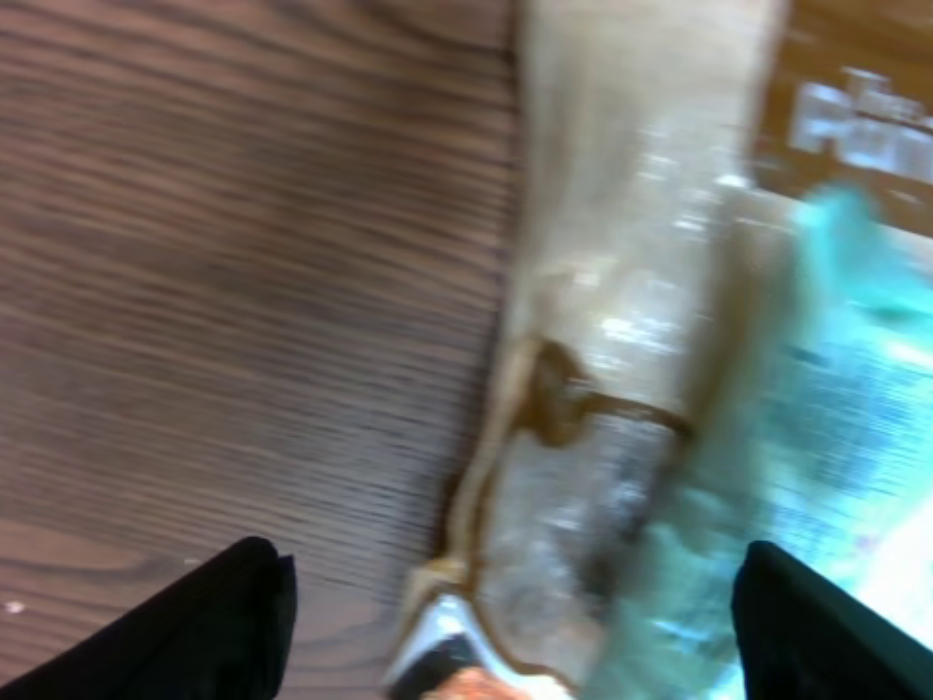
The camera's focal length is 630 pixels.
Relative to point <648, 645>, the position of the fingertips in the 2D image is higher.
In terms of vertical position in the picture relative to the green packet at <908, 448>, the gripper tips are further down.
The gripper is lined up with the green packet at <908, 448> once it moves 6.0cm to the right and 2.0cm up.
